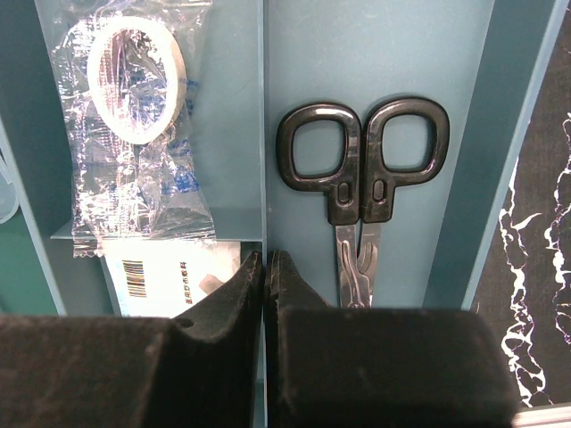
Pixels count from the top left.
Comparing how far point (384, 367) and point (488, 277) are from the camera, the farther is point (488, 277).
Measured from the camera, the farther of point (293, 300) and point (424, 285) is point (424, 285).
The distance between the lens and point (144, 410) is 31 mm.
